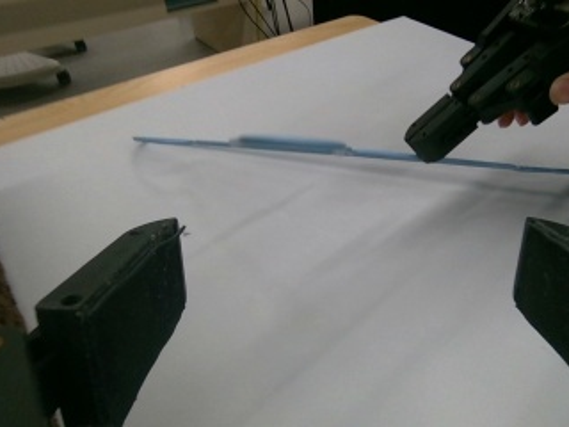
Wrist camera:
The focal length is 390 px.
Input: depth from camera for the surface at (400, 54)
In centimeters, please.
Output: 51.5
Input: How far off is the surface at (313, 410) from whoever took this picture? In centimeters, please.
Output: 20.4
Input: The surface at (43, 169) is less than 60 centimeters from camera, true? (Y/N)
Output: Y
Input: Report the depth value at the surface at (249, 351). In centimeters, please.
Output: 22.8
